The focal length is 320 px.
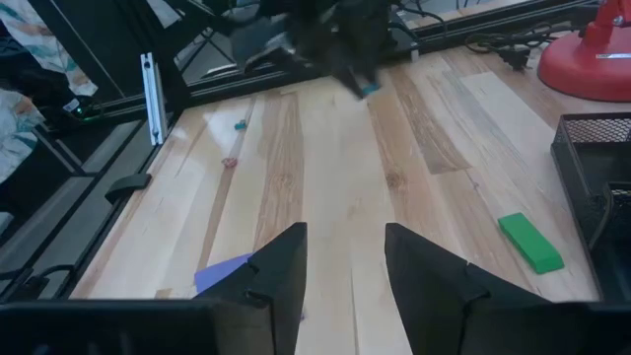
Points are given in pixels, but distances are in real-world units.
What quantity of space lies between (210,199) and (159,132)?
215 millimetres

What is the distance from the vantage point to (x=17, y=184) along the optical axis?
78.57 inches

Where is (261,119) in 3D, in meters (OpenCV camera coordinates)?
(-0.084, -0.089, 0.488)

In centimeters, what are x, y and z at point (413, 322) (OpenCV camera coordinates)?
(2.5, 3.8, 8.3)

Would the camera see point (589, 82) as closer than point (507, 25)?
Yes

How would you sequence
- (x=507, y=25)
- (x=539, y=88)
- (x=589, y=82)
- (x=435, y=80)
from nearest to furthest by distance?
(x=589, y=82) < (x=539, y=88) < (x=435, y=80) < (x=507, y=25)

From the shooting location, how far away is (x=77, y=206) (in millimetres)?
2027

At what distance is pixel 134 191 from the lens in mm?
420

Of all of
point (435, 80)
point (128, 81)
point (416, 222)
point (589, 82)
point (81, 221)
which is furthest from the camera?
point (128, 81)

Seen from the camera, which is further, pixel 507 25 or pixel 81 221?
pixel 81 221

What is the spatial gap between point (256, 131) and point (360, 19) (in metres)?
0.235

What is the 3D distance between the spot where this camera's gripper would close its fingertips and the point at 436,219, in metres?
0.191

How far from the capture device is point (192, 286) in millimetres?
283

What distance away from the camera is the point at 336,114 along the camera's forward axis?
0.445m

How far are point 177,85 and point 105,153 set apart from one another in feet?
7.960

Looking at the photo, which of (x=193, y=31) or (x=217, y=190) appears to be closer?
(x=217, y=190)

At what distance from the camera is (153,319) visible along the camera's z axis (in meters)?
0.036

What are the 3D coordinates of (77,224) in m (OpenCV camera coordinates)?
(-1.413, 0.271, 1.875)

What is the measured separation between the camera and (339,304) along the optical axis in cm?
23.9

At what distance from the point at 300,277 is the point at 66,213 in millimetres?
2484

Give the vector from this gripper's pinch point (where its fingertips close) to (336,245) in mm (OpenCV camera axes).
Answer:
(7, 39, 170)

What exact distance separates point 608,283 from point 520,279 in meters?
0.048

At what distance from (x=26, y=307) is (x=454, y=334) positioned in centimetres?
6.8

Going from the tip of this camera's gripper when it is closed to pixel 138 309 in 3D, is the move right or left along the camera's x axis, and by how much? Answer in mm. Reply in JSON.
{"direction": "left", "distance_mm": 30}

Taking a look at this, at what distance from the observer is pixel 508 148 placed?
0.318m

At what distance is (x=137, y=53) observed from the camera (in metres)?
0.509

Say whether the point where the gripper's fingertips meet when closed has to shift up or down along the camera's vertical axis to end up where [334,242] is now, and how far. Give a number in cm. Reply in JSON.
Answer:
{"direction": "down", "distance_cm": 3.7}
